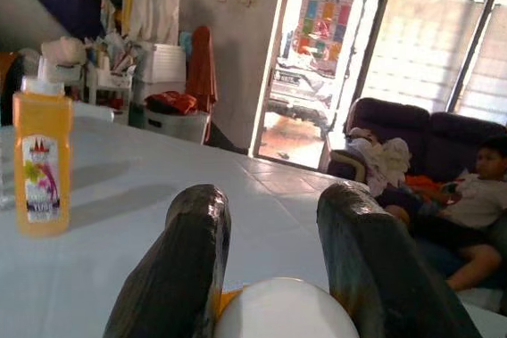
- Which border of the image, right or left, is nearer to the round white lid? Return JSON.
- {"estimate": "left"}
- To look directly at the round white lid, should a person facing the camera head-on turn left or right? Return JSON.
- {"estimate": "right"}
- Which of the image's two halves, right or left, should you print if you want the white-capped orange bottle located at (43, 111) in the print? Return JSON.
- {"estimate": "left"}
